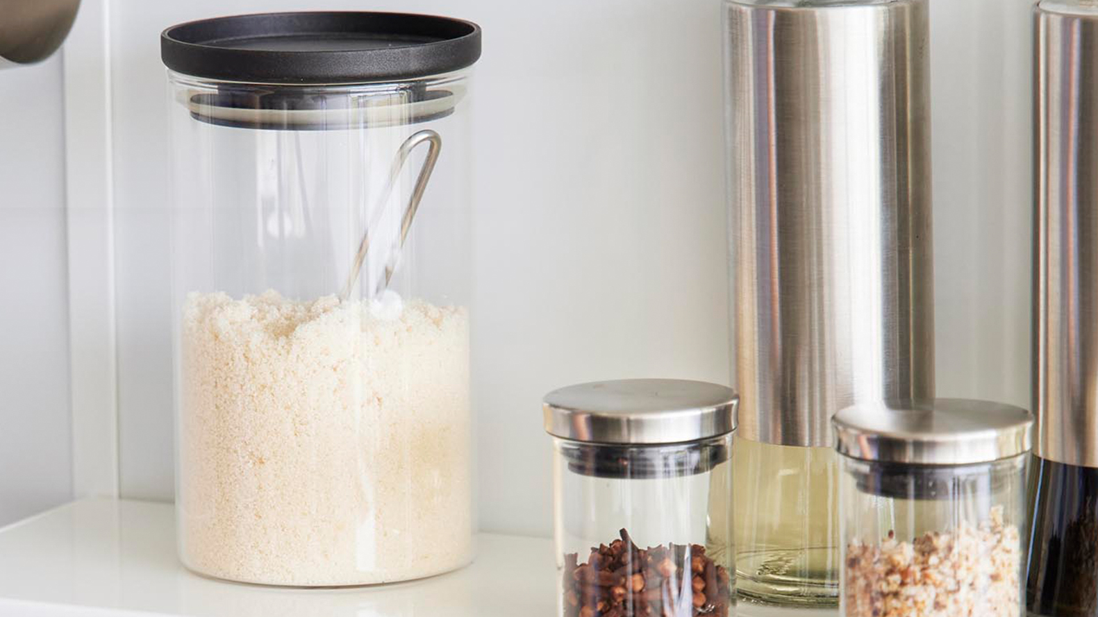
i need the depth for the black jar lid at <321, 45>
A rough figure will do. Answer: 94 cm
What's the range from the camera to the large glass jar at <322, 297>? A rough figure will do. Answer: 95 cm
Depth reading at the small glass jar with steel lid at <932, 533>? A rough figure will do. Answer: 84 cm
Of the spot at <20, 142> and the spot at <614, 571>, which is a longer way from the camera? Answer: the spot at <20, 142>
